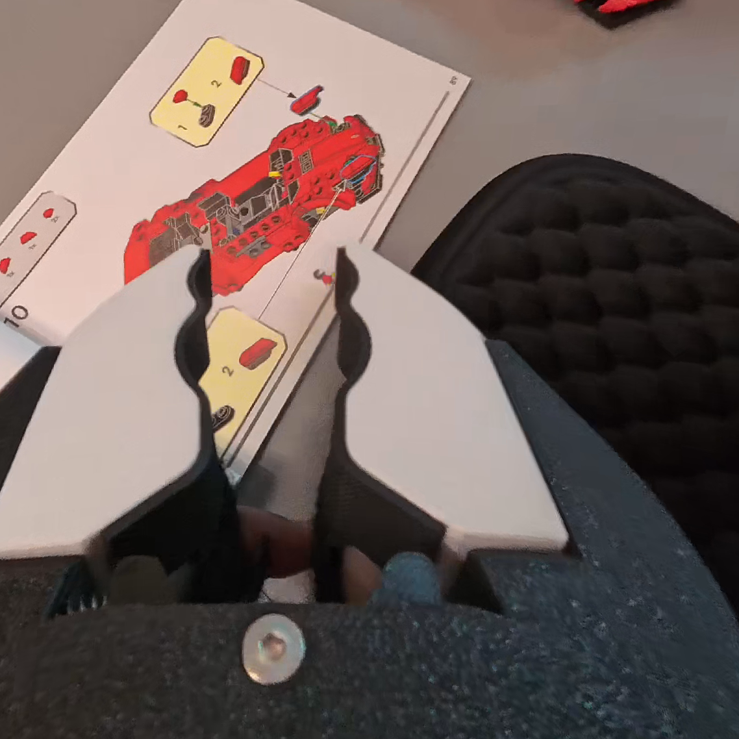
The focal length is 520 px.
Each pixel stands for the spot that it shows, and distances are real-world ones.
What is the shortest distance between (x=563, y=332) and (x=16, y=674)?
165mm

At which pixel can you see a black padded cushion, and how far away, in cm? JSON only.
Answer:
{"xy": [663, 337], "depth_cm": 18.4}

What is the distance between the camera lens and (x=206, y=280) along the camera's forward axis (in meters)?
0.118

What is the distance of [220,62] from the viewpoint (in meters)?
0.194

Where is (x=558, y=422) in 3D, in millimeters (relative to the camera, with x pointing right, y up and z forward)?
(26, -6, 86)

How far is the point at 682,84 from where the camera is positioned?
0.739 feet

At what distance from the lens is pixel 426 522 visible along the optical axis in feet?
0.233

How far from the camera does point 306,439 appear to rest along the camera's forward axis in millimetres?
179

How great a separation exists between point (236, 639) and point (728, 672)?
0.048m

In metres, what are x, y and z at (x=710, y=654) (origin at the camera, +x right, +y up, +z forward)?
(0.032, -0.027, 0.065)

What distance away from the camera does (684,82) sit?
0.740 feet

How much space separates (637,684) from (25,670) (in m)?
0.058

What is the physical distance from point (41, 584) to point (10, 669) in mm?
11

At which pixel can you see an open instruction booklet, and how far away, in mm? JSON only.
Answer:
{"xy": [225, 175], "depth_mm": 188}

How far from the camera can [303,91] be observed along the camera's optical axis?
19.8 cm

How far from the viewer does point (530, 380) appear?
9.3 cm
